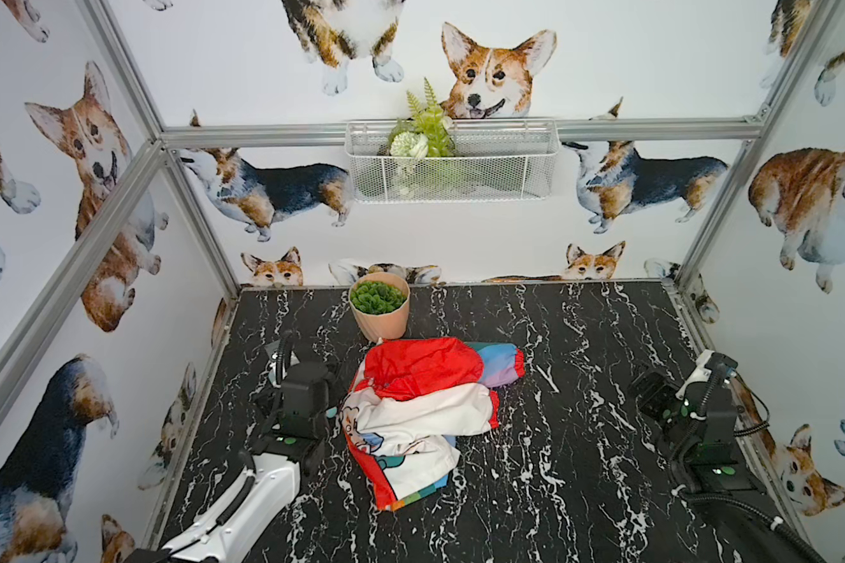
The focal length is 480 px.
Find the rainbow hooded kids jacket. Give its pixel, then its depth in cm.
(411, 399), 92.3 cm
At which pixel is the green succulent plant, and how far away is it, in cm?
(371, 298), 104.2 cm
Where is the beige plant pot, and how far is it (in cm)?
(377, 328), 105.4 cm
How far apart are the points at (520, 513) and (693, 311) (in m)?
0.744
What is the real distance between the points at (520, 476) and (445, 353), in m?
0.288
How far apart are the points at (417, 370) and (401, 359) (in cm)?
5.6
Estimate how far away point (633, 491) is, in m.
0.891
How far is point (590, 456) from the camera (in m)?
0.941
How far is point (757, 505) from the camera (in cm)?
54.2
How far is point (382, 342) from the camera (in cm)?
107.2
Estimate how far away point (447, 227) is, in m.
1.170
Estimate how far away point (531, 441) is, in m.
0.964
